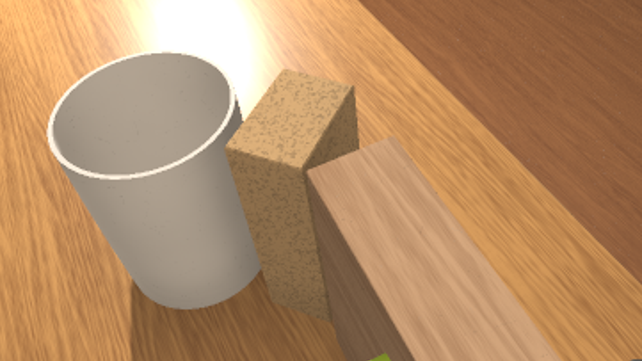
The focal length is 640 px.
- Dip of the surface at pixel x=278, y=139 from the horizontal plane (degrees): 0
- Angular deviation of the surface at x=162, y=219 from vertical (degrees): 0
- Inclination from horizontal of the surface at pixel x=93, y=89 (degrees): 90
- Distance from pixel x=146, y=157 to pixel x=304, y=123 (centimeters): 16.3
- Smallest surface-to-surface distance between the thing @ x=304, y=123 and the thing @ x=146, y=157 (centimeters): 1.6
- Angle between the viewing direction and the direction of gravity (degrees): 40
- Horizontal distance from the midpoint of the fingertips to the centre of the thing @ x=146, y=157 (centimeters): 22.4
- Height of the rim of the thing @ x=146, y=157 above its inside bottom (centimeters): 12.9
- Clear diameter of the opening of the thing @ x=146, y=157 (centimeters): 9.1
